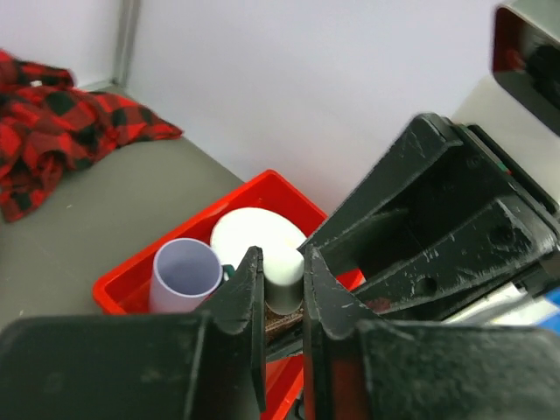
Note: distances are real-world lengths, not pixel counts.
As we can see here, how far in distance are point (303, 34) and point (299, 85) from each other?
0.294 feet

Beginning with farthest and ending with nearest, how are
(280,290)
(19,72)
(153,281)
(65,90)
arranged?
(65,90)
(19,72)
(153,281)
(280,290)

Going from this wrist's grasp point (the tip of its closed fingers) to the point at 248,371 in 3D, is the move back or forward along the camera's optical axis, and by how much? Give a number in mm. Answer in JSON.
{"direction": "back", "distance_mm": 80}

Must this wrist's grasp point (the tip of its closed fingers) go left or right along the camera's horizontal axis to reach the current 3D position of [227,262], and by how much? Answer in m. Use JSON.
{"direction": "left", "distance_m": 0.101}

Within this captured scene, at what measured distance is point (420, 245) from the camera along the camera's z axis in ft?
0.516

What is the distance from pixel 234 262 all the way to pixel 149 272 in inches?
5.82

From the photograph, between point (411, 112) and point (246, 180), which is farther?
point (246, 180)

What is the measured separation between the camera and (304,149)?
73.1 centimetres

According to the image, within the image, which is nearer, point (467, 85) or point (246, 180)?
point (467, 85)

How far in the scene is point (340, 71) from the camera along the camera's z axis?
2.033 ft

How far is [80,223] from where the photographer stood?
1.810 ft

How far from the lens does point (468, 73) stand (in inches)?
21.22

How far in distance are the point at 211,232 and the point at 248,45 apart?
37.3cm

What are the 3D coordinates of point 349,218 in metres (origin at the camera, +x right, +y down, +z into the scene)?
(0.029, 0.003, 0.153)

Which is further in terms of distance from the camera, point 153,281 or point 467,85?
point 467,85

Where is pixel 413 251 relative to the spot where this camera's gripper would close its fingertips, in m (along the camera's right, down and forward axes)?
(0.060, 0.000, 0.012)

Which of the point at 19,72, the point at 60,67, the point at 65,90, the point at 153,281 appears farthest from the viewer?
the point at 60,67

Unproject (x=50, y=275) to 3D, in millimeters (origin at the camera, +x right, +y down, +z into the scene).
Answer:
(-334, 92, 483)

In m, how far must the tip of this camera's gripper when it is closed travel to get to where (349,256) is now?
0.043

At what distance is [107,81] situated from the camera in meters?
0.829

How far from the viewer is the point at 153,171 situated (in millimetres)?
692

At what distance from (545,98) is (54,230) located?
61.0 cm

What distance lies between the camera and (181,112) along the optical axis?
0.821 m

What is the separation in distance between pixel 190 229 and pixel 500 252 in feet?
1.640

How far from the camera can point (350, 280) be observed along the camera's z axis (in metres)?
0.647

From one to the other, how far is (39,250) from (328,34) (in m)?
0.581

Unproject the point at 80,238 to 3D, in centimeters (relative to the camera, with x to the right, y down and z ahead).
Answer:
(-32.2, 4.4, 53.6)
